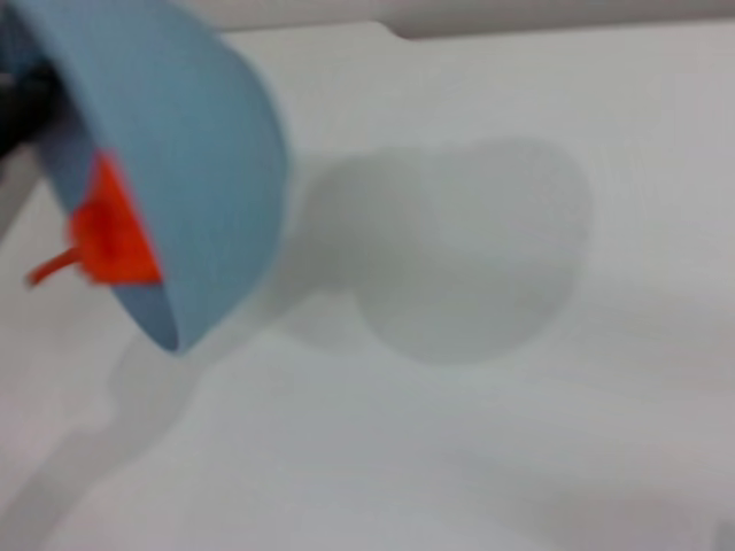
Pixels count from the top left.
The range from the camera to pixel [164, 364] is 52.5 centimeters.
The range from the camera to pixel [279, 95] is 62.0 centimeters.
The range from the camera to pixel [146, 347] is 54.8 centimeters.
